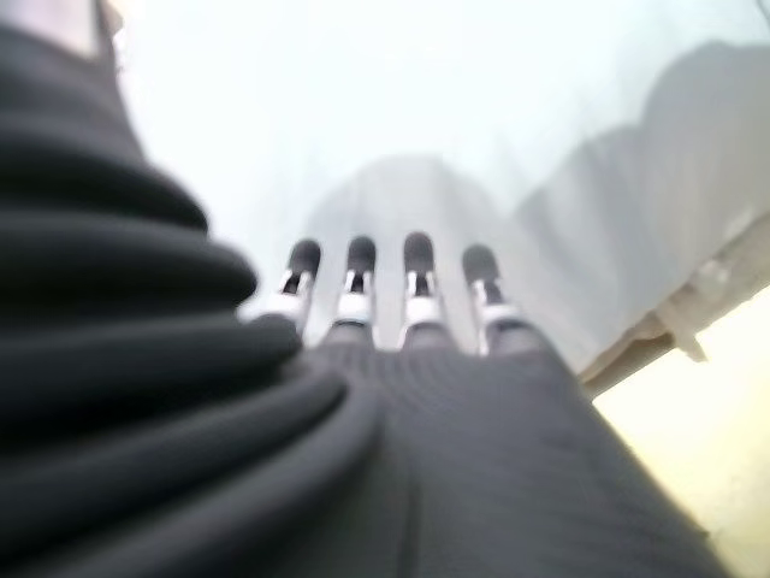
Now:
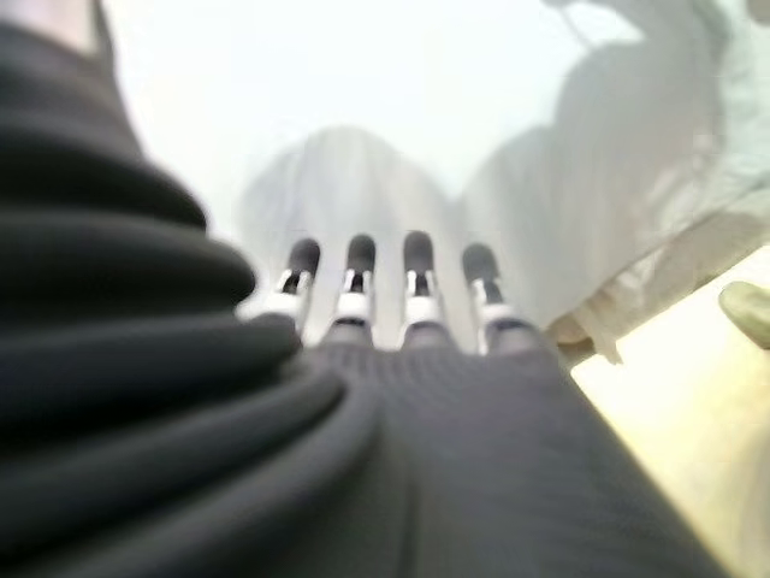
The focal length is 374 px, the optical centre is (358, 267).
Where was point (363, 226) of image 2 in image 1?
[421, 224]
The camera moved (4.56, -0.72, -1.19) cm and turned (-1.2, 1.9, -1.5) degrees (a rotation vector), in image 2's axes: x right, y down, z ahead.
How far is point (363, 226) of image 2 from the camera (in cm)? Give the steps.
Match in image 1: (421, 224)
Lens distortion: small
With the camera's turn undone = (421, 224) rotated by (1.2, -1.9, 1.5) degrees = (410, 218)
Shift in x = 410 − 363 = 47 px
Pixels from centre = 410 − 358 = 52 px
Depth = (focal length × move right − pixels from centre × move ahead) ÷ shift = (374 × 4.56 − 52 × (-1.19)) ÷ 47 = (1705.44 − (-61.88)) ÷ 47 = 1767.32 ÷ 47 = 37.6 cm
